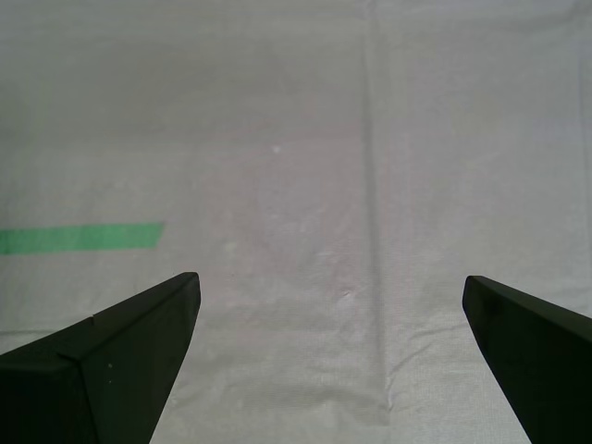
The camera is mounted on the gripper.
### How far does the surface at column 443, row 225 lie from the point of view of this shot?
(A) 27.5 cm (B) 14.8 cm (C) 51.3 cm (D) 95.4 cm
(A)

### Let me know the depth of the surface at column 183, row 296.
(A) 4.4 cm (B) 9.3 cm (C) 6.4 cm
(B)

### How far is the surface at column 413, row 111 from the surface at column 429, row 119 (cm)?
1.5 cm

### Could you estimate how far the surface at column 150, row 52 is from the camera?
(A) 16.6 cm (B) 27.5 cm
(B)

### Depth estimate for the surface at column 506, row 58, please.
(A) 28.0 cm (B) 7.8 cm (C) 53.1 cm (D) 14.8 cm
(A)

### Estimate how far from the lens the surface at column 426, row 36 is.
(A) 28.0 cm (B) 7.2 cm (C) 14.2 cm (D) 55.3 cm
(A)

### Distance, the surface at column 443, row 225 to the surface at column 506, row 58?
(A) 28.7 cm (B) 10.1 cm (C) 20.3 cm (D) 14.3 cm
(D)

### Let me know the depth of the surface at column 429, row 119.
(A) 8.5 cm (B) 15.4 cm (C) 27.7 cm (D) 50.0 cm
(C)

